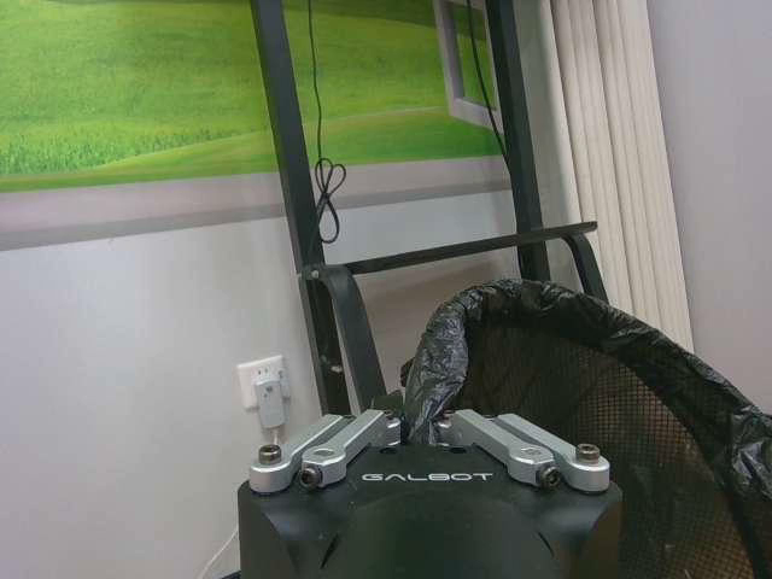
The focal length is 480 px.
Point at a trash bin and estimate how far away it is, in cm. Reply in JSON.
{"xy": [545, 352], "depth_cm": 28.6}
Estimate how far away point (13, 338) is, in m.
0.718
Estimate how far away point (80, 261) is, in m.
0.757
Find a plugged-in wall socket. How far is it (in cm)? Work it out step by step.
Position in the image: (263, 382)
Endpoints: (260, 359), (270, 427)
Size in the image = sqrt((270 - 260)^2 + (427 - 359)^2) = 69 px
Physical size: about 12.5 cm
Depth = focal length * physical size / size in the image = 480 * 12.5 / 69 = 87.0 cm
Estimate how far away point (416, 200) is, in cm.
104.0
